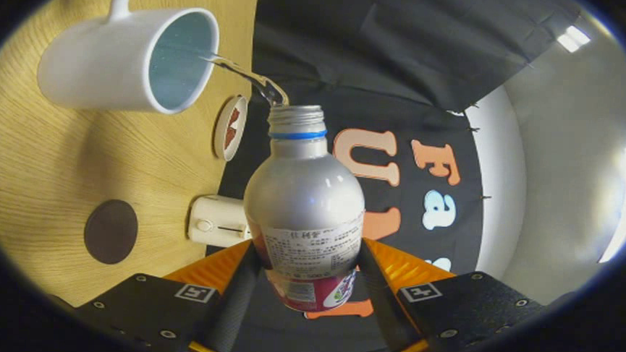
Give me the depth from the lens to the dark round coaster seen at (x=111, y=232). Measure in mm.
173 mm
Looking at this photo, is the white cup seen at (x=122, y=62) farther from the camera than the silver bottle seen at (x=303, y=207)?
No
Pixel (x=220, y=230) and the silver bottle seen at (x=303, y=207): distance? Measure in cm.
42.1 cm
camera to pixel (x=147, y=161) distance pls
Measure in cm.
24.0 cm
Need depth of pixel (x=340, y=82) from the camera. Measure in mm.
973 mm
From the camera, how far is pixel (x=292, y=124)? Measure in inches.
4.0 in
